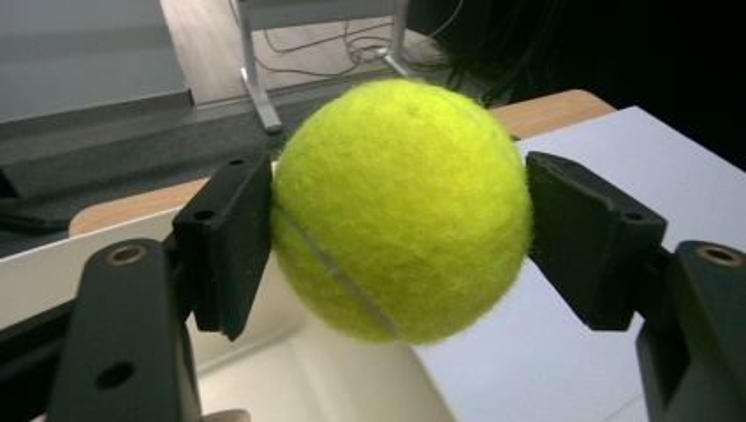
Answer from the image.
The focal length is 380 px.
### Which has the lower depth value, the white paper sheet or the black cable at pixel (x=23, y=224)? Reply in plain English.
It's the white paper sheet.

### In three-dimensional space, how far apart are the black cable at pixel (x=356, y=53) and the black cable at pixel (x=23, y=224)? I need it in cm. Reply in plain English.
Straight line: 170 cm.

